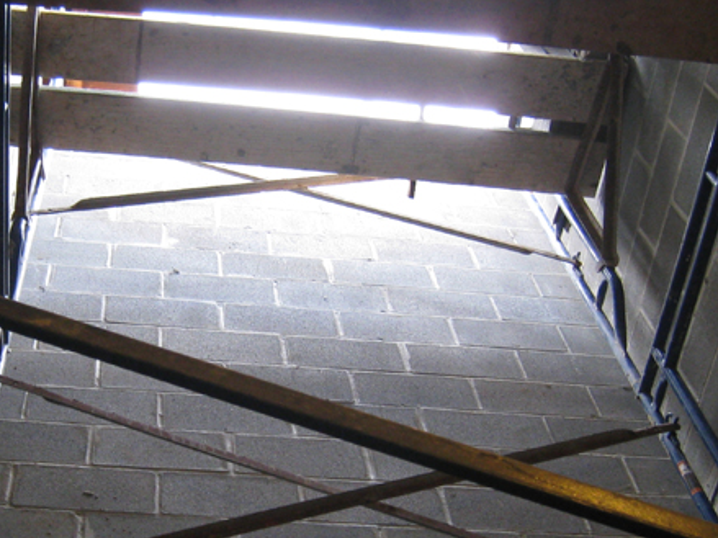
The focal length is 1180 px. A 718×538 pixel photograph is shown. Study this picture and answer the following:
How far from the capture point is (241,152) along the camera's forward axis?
4227 mm

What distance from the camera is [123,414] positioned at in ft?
12.3

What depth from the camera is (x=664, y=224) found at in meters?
4.51

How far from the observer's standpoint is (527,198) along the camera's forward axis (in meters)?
5.97

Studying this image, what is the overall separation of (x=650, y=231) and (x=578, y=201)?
18.1 inches

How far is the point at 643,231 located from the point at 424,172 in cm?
96

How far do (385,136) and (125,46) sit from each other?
3.14 feet

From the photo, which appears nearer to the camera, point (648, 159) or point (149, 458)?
point (149, 458)

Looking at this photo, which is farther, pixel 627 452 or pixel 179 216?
pixel 179 216

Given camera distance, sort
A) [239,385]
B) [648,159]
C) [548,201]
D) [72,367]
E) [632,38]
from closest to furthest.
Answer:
1. [239,385]
2. [632,38]
3. [72,367]
4. [648,159]
5. [548,201]

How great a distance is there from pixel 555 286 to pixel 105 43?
2145mm

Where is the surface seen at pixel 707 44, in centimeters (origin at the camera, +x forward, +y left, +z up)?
(352, -97, 62)

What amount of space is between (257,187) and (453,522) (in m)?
1.57

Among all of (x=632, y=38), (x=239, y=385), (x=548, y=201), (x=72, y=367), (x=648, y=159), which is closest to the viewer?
(x=239, y=385)

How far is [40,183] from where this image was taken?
17.1 feet

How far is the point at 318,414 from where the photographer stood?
1140mm

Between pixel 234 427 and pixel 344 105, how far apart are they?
15.5ft

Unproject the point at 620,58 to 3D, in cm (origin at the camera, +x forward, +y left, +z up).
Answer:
(409, -85, 69)

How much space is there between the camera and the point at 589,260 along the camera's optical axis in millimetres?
5159

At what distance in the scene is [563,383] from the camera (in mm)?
4401

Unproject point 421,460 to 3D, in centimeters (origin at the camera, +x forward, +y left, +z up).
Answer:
(110, -6, -18)

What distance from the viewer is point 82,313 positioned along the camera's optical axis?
4299mm

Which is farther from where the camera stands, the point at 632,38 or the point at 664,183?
the point at 664,183
